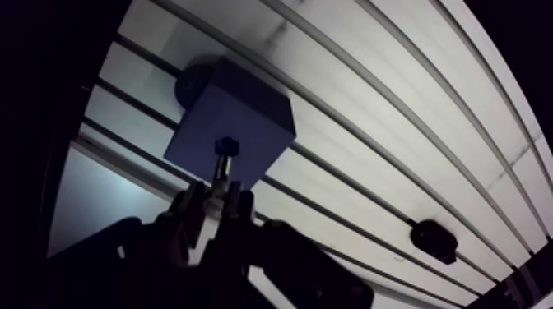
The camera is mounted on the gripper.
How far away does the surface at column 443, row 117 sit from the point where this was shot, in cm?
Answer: 30.0 cm, roughly.
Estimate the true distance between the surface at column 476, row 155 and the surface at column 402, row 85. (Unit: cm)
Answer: Close to 15.1 cm.
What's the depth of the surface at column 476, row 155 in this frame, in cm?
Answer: Roughly 33.0 cm.
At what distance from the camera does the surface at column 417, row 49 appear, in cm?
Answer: The surface at column 417, row 49 sits about 26.7 cm away.
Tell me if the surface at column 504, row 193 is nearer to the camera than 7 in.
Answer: no
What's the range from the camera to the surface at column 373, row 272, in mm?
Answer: Maybe 453 mm.
